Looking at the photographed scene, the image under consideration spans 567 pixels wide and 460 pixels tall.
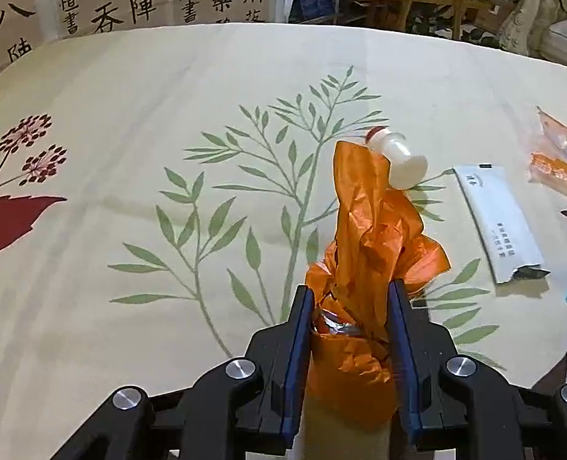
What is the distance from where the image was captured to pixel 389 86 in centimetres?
29.1

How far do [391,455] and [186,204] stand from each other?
0.158 metres

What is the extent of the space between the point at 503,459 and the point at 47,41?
2.988 feet

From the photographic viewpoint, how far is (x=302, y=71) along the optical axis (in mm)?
307

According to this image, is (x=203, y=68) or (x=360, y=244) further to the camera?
(x=203, y=68)

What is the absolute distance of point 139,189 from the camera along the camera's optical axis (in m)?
0.211

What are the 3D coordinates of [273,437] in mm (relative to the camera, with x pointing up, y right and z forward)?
(-41, -4, 67)

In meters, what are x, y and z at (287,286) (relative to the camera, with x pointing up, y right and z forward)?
(-0.025, 0.001, 0.170)

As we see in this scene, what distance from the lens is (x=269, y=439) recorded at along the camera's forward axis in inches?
2.63

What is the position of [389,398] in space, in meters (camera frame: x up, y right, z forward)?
(-0.056, 0.033, 0.113)

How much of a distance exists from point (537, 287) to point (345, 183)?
127 millimetres

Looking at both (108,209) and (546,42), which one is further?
(546,42)

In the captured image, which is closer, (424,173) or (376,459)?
(376,459)

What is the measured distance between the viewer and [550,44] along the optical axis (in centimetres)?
112.3

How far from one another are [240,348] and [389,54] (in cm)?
31.2

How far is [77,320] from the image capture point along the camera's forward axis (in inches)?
6.13

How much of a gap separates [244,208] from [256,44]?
0.228 metres

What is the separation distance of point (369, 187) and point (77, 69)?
14.51 inches

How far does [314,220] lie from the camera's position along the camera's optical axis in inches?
7.67

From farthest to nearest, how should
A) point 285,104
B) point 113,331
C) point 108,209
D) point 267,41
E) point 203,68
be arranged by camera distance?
point 267,41 → point 203,68 → point 285,104 → point 108,209 → point 113,331

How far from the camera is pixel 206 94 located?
0.926 feet

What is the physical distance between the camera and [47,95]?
30.1 centimetres

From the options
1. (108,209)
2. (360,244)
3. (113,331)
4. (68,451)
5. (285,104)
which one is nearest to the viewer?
(68,451)
